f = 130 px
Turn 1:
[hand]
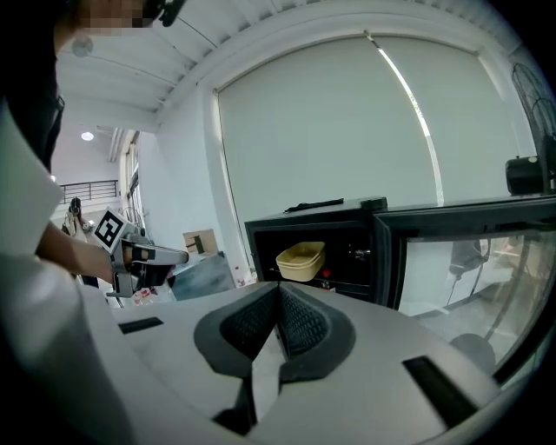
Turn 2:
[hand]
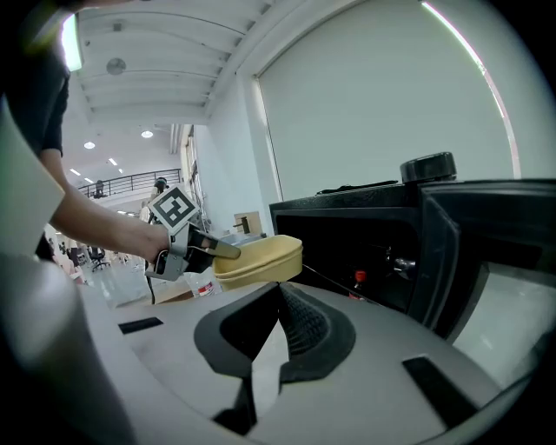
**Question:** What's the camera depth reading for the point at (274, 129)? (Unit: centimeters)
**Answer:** 116.2 cm

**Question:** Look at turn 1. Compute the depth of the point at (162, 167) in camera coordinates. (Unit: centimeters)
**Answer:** 139.4 cm

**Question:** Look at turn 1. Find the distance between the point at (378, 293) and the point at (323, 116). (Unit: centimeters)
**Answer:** 112.4 cm

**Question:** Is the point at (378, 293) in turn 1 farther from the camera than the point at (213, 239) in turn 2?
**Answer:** no

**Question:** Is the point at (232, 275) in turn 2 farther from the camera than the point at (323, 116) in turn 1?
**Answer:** no

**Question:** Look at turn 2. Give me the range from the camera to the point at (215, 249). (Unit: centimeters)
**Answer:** 23.6 cm

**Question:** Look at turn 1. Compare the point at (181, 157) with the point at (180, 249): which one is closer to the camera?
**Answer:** the point at (181, 157)

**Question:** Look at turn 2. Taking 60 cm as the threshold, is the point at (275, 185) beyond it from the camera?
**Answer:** yes

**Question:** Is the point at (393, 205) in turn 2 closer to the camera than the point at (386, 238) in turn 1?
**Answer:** yes

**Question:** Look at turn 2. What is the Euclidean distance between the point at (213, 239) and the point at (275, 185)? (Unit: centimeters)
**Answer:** 111.6 cm

